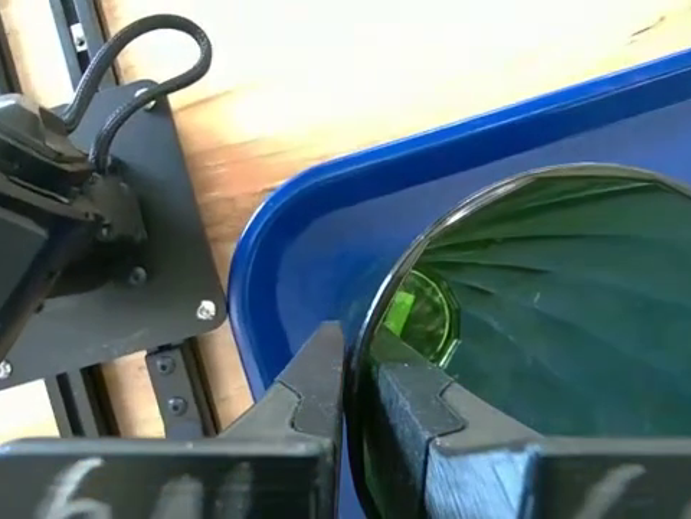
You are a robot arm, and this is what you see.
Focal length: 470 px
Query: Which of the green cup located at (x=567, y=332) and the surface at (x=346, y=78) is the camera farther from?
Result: the surface at (x=346, y=78)
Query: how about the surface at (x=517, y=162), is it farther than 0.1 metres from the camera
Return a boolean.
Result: true
